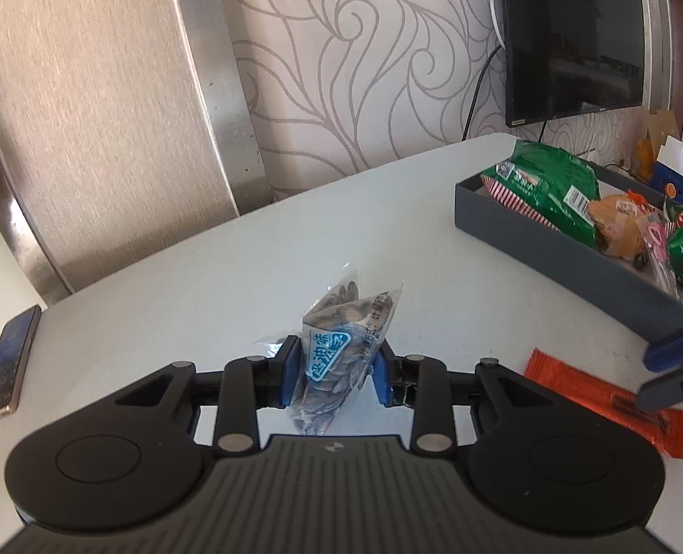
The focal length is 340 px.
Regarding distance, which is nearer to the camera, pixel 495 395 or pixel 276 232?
pixel 495 395

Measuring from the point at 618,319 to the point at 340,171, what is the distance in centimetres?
49.3

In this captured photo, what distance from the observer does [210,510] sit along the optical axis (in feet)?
0.139

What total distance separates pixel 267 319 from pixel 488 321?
0.160 metres

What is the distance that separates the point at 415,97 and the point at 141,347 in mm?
580

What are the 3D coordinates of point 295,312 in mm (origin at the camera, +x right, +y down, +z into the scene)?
(-34, 26, 253)

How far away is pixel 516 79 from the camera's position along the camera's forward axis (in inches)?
20.37

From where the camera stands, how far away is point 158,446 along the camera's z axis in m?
0.055

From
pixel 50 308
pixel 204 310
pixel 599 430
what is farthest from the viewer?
pixel 50 308

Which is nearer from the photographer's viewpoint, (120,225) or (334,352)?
(334,352)

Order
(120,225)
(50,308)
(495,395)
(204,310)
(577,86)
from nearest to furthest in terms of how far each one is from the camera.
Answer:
(495,395) < (204,310) < (50,308) < (120,225) < (577,86)

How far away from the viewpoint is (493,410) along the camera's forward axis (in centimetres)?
7.2

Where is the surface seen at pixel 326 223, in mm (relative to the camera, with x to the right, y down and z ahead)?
(-16, -55, 350)

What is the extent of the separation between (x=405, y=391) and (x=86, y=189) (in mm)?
448

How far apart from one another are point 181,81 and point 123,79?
7.7 cm

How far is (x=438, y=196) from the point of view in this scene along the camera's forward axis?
14.21 inches

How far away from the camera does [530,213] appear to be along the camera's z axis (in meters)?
0.238

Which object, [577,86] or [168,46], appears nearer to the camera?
[168,46]

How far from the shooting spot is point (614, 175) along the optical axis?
0.896 feet

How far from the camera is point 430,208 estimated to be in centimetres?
34.3

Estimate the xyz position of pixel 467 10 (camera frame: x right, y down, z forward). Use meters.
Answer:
(0.253, -0.526, 0.480)

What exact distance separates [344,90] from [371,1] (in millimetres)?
171

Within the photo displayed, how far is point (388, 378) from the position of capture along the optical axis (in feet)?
0.352
